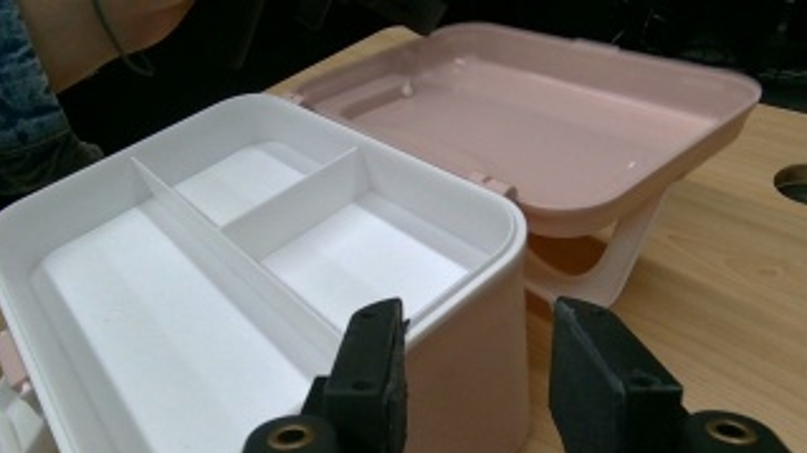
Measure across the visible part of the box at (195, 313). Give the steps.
Real span ≈ 19.6 cm
Edge pixels: (0, 304), (521, 328)
Span in pixels = √((521 − 0)² + (328 − 304)²) = 522 px
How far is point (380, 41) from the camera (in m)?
0.683
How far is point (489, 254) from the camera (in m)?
0.212
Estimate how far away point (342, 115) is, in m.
0.339
